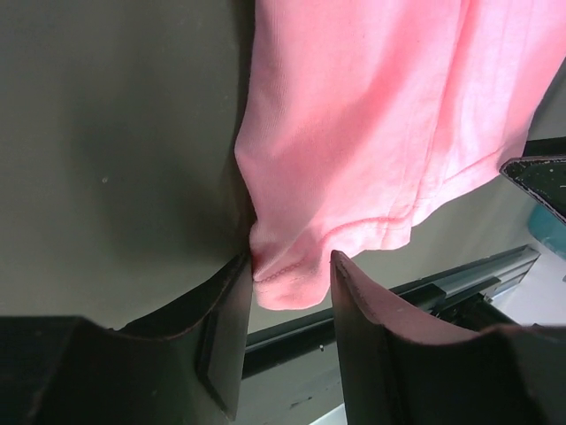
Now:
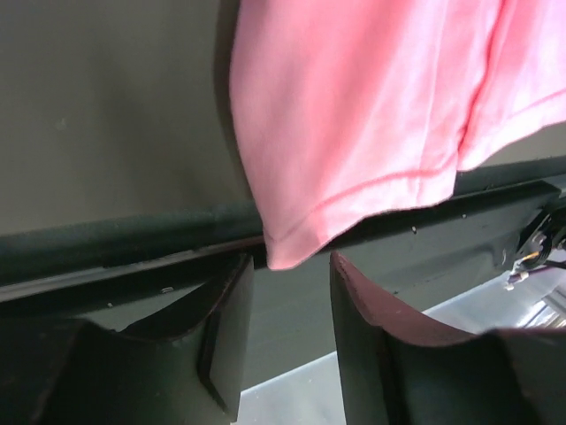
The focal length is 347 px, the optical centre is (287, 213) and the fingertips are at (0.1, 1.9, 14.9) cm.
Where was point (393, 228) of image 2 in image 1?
[307, 346]
